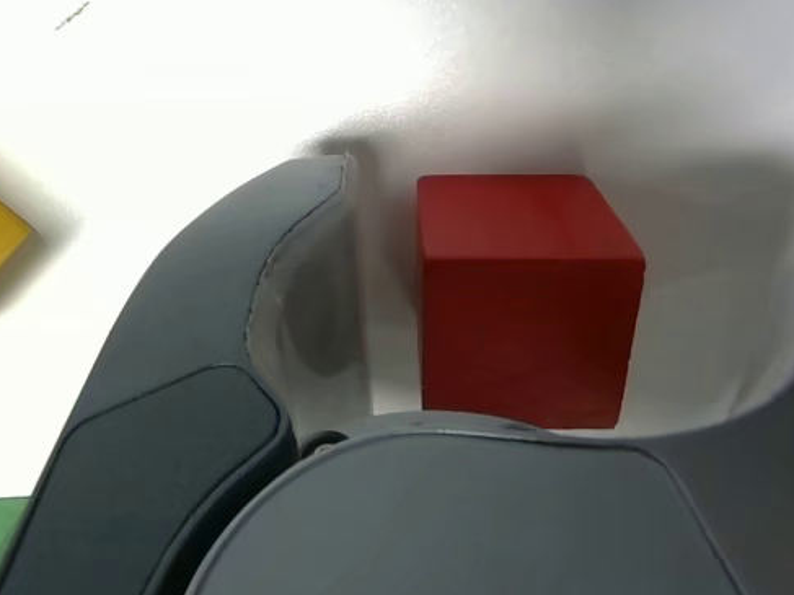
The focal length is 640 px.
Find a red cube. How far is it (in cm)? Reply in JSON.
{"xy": [525, 326], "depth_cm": 11.9}
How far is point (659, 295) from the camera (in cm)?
15.9
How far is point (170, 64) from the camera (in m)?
0.143
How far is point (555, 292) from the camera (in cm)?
11.5
